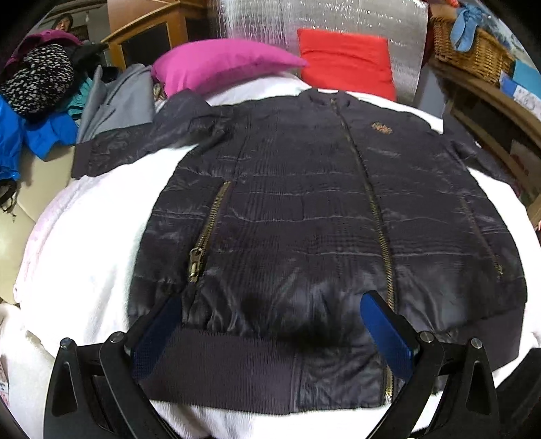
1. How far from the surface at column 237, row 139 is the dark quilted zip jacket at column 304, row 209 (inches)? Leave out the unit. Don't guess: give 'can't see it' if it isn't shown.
7.5
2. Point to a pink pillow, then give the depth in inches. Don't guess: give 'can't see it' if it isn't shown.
column 222, row 62, 15.6 in
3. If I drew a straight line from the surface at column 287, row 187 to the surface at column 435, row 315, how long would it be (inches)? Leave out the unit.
8.0
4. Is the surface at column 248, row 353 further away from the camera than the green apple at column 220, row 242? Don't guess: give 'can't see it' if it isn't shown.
can't see it
